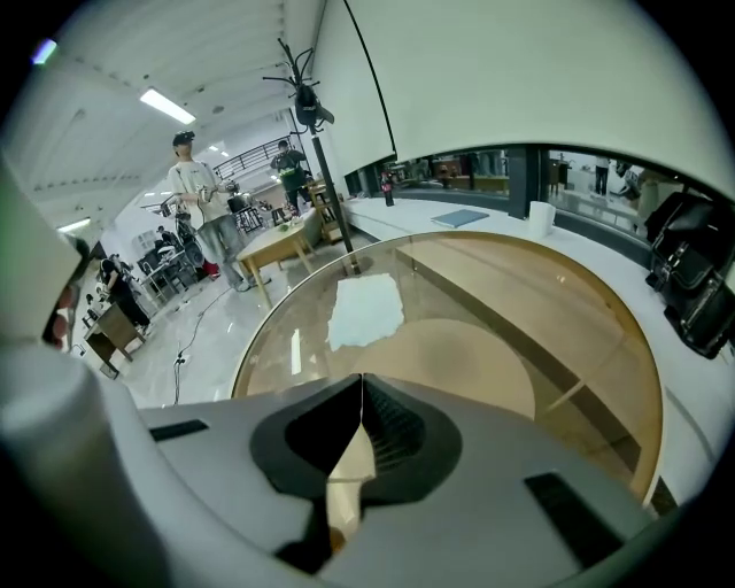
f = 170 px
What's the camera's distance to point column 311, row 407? Roughly 64 mm from the viewpoint.
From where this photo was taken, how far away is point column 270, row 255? The depth is 998 mm.
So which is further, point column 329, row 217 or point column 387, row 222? That's point column 329, row 217.
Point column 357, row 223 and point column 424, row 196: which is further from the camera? Point column 357, row 223 is more distant.
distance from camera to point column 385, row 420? 78 mm, roughly.
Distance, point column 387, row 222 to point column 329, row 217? approx 1398 mm
